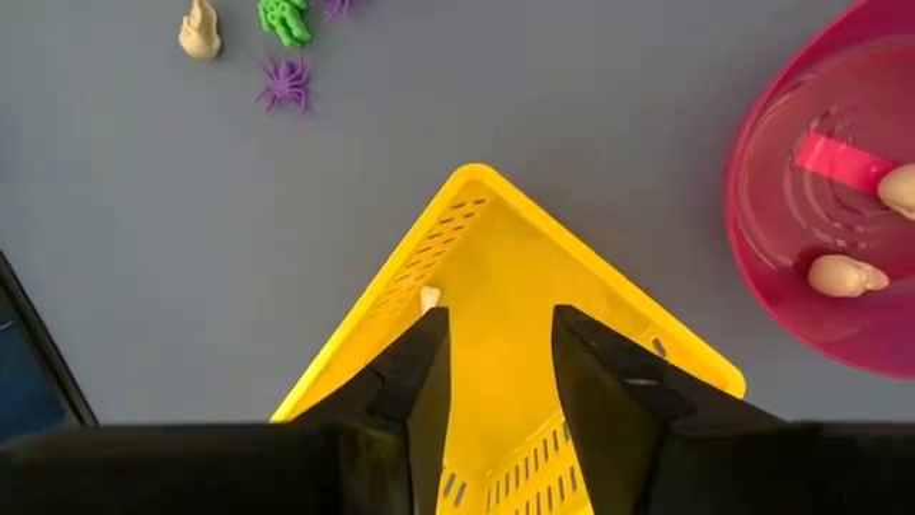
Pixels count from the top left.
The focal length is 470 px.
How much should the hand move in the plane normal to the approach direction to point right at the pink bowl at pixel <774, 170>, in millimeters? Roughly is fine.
107 right and 25 up
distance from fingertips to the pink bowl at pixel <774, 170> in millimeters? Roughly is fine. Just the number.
133
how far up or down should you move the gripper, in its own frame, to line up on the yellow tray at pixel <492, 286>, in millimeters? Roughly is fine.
31 down
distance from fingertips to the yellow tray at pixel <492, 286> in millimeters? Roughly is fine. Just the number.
100
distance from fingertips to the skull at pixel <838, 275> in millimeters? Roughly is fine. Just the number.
136
